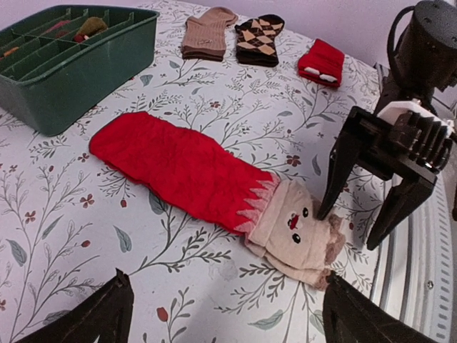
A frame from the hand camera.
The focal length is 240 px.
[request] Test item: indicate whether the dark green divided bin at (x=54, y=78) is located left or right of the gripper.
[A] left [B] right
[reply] [A] left
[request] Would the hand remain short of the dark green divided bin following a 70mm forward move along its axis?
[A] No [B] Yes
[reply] [B] Yes
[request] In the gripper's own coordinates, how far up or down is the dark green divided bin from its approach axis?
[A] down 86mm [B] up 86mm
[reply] [B] up 86mm
